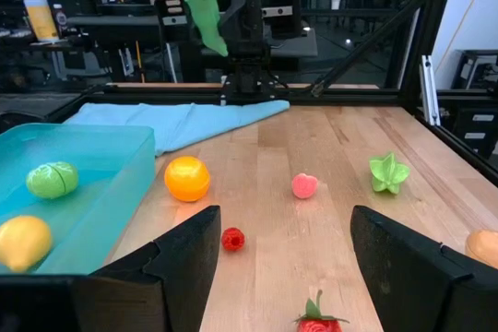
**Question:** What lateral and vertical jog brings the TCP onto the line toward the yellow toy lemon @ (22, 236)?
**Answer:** left by 21.8 centimeters; down by 8.8 centimeters

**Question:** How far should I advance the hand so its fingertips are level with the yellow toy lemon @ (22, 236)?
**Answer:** 12.5 centimeters

